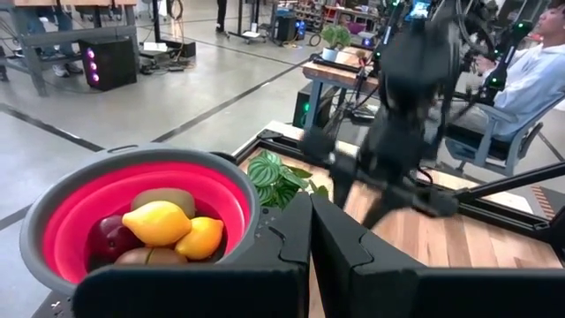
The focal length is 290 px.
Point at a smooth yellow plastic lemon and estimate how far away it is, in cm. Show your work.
Position in the image: (157, 222)
Opposite edges: (144, 205), (172, 243)
Size in the image = sqrt((172 - 144)**2 + (243 - 205)**2) = 47 px
Physical size ~ 4.6 cm
Depth = focal length * physical size / size in the image = 290 * 4.6 / 47 = 28.4 cm
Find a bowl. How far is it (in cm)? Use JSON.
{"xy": [91, 195], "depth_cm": 29.7}
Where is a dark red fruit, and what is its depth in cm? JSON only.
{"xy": [112, 239], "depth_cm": 27.4}
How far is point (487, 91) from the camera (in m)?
1.517
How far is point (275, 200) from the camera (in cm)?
47.4
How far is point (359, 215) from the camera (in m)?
0.626
